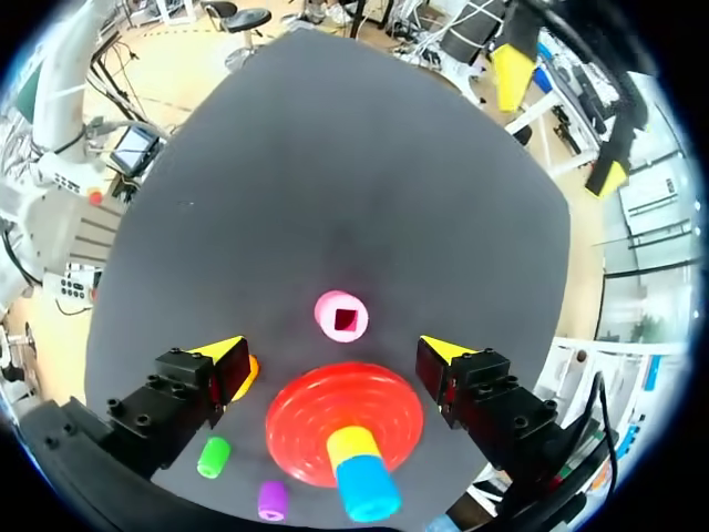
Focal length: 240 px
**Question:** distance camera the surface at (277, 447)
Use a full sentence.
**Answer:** In this image, the depth of the surface at (277, 447) is roughly 17.1 cm.

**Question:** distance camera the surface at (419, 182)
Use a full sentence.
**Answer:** In this image, the depth of the surface at (419, 182) is roughly 24.1 cm.

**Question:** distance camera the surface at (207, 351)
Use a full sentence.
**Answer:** In this image, the depth of the surface at (207, 351) is roughly 8.0 cm.

